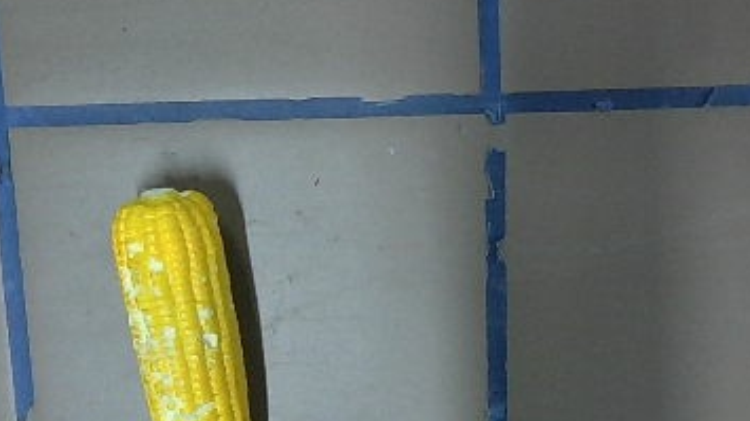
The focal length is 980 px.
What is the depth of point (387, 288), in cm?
48.4
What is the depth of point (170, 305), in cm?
43.7
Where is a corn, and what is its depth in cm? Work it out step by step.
Location: (167, 238)
Endpoints: (142, 383), (243, 362)
Size in the image = sqrt((243 - 142)**2 + (383 - 362)**2) = 103 px
Physical size ~ 4.7 cm
Depth = focal length * physical size / size in the image = 980 * 4.7 / 103 = 44.7 cm
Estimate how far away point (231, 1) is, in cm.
45.9
